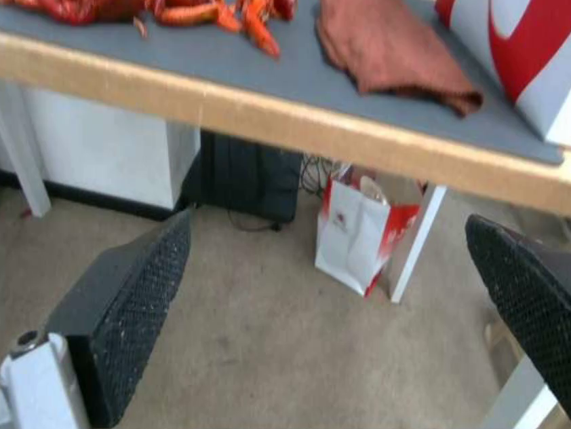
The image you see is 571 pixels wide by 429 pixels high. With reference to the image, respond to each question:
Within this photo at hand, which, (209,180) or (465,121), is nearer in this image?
(465,121)

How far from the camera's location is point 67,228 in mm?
1177

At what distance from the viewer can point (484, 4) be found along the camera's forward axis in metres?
0.331

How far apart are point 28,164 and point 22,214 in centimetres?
16.7

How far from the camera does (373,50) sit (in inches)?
11.21

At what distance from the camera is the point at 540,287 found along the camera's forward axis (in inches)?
3.26

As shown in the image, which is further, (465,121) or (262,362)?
(262,362)

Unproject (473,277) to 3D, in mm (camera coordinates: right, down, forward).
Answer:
(725, 183, 1248)

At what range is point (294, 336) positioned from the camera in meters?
1.061

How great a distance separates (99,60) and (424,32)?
303mm

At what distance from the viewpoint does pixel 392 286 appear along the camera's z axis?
3.782 feet

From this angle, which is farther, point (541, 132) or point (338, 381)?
point (338, 381)

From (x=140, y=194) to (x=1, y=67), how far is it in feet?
3.316

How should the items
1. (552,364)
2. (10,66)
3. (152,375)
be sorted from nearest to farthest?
(552,364) < (10,66) < (152,375)

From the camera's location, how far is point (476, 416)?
937mm

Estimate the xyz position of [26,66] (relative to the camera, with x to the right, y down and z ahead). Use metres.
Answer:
(-0.183, -0.079, 0.240)

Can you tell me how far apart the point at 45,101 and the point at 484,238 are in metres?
1.285

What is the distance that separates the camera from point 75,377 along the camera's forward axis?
6.8 cm

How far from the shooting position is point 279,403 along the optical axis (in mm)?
939

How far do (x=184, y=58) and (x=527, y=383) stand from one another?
0.579 meters

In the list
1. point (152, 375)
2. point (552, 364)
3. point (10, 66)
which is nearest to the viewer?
point (552, 364)

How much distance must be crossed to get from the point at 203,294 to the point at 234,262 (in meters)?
0.143

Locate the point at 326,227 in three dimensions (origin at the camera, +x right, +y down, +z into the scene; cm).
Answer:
(14.0, 3.6, 112.1)
